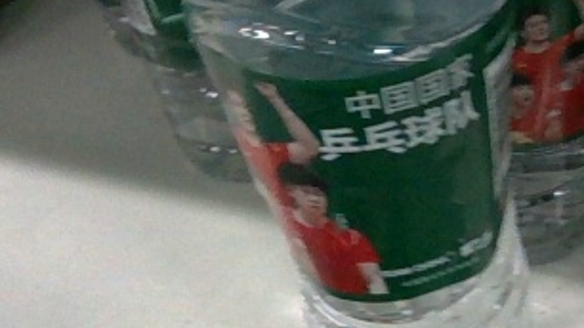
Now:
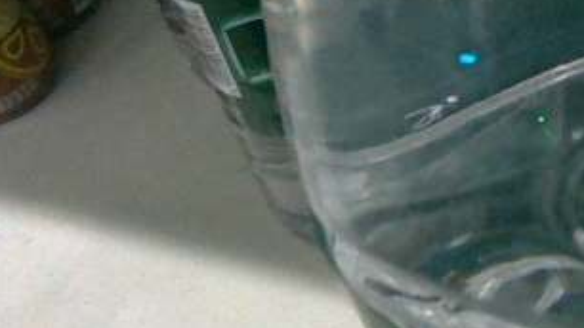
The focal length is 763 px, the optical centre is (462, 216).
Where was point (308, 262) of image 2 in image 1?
[208, 189]
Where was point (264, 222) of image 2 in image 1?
[171, 159]
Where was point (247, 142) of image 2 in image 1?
[160, 81]
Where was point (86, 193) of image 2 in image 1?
[13, 136]
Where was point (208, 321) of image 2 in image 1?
[118, 232]
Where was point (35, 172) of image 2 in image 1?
out of view
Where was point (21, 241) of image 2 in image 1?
out of view
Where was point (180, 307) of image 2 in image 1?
[94, 223]
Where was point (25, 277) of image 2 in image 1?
out of view
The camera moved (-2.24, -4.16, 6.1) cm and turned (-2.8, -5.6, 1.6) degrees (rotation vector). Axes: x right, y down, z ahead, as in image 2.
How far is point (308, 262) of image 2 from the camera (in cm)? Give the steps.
In image 1: (208, 189)
Lens distortion: small
Corrected for the turn = (208, 189) rotated by (2.8, 5.6, -1.6) degrees = (287, 159)
Parallax in y = 159 - 262 = -103 px
Pixels from centre = 159 - 216 = -57 px
Depth = (focal length × move down - pixels from centre × move ahead) / parallax = (763 × (-4.16) - (-57) × 6.1) / (-103) = (-3174.08 - (-347.7)) / (-103) = -2826.38 / (-103) = 27.4 cm
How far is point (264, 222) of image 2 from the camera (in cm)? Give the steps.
In image 1: (171, 159)
Lens distortion: small
Corrected for the turn = (171, 159) rotated by (2.8, 5.6, -1.6) degrees = (251, 131)
Parallax in y = 131 - 222 = -91 px
Pixels from centre = 131 - 216 = -85 px
Depth = (focal length × move down - pixels from centre × move ahead) / parallax = (763 × (-4.16) - (-85) × 6.1) / (-91) = (-3174.08 - (-518.5)) / (-91) = -2655.58 / (-91) = 29.2 cm
